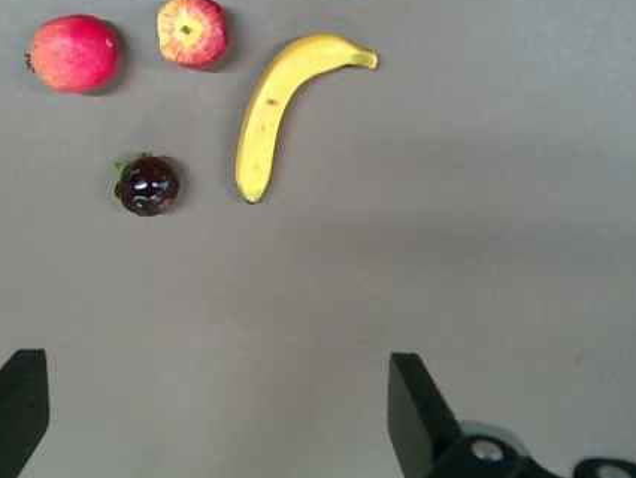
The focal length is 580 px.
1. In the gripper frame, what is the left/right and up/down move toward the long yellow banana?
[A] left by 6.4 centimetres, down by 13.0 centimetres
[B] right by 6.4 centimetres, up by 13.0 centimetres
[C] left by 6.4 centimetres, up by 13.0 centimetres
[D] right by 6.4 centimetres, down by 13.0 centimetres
B
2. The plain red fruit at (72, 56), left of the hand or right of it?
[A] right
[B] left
B
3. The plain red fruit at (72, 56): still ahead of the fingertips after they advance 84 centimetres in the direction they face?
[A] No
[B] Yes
A
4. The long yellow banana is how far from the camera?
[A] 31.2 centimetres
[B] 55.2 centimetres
B
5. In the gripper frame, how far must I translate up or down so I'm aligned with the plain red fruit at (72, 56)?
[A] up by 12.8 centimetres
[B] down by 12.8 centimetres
A
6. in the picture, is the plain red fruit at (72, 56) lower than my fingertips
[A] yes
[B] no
B
